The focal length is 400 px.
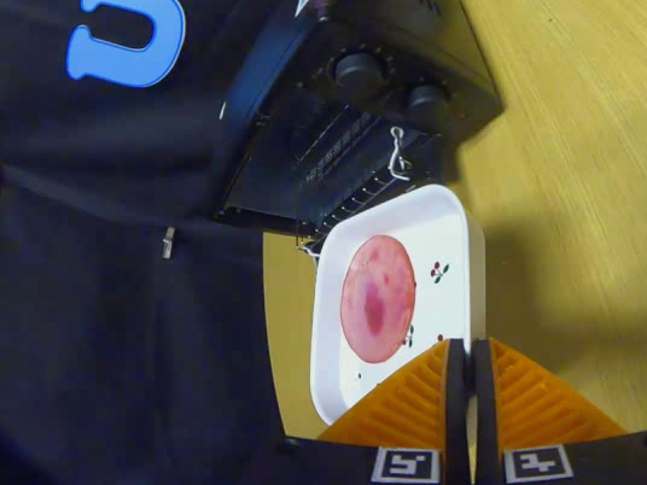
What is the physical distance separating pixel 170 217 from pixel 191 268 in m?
0.176

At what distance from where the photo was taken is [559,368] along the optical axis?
0.234m

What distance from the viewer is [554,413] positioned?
87mm

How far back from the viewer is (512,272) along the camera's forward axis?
0.937ft

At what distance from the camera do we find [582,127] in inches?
9.24

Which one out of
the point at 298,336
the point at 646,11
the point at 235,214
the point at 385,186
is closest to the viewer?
the point at 646,11

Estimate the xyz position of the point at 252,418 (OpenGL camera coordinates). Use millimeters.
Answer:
(-244, -551, -994)

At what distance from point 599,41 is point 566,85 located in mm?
53

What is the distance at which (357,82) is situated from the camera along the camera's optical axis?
253mm

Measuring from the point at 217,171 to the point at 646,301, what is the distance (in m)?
0.406

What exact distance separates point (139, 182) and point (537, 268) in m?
1.103

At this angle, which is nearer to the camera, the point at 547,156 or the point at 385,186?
the point at 547,156

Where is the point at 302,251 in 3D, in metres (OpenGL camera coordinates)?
(-0.037, -0.018, -0.680)

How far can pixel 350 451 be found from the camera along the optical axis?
8.1 cm

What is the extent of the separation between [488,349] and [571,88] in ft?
0.841

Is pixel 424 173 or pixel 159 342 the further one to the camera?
pixel 159 342

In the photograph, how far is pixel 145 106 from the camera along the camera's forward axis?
89.9 centimetres

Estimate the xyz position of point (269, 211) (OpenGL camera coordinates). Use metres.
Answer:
(-0.070, 0.042, -0.503)

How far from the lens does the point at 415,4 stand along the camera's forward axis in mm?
283

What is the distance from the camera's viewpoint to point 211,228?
1134 mm

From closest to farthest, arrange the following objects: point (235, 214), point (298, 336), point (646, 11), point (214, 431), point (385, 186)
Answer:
point (646, 11)
point (385, 186)
point (235, 214)
point (298, 336)
point (214, 431)

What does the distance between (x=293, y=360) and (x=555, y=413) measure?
2.090 feet
